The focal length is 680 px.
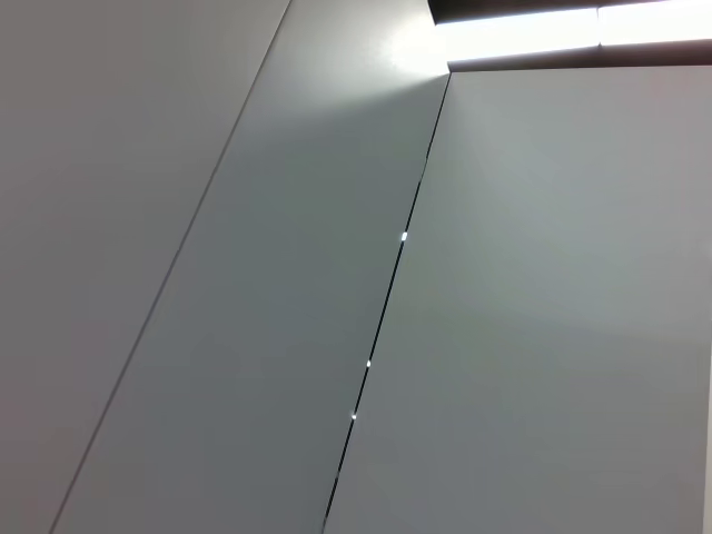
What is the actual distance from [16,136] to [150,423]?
0.236 m

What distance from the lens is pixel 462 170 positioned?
1001mm

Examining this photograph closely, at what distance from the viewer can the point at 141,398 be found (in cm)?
52.1

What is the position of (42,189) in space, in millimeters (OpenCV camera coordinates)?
(-194, -51, 433)

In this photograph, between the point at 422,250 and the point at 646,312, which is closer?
the point at 646,312

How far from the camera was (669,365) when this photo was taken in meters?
0.772

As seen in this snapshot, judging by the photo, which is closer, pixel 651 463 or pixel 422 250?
pixel 651 463

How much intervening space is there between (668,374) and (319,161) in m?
0.456

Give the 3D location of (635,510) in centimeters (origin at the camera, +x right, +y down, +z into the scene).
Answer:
(29.8, 25.0, 71.1)

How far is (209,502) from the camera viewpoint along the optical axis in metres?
0.603

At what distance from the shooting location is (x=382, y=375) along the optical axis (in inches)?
34.40

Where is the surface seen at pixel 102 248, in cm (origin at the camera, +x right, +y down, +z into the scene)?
(-17.3, -1.5, 47.9)

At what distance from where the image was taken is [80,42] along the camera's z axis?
453 millimetres

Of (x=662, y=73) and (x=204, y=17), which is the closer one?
(x=204, y=17)

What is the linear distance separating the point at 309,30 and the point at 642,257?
48.6 cm

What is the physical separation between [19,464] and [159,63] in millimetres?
299

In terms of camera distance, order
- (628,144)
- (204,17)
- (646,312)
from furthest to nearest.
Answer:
1. (628,144)
2. (646,312)
3. (204,17)

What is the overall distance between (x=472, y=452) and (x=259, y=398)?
0.908 ft

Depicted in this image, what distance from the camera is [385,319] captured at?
91.3 centimetres

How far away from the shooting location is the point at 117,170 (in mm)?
486

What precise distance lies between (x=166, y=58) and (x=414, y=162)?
527 mm

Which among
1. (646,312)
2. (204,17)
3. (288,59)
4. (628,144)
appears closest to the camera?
(204,17)

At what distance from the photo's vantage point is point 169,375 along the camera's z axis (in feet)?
1.792
